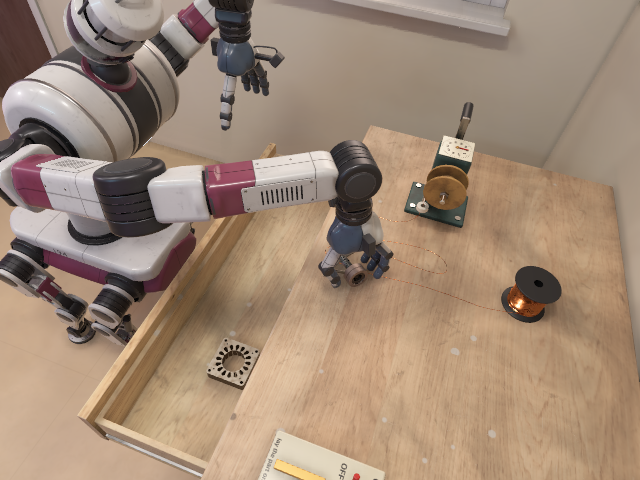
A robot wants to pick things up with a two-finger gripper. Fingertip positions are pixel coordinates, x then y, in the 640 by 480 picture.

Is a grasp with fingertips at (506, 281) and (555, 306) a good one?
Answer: Yes

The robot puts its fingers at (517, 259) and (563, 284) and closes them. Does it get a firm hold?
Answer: No

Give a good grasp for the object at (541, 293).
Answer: [[509, 278], [554, 308]]

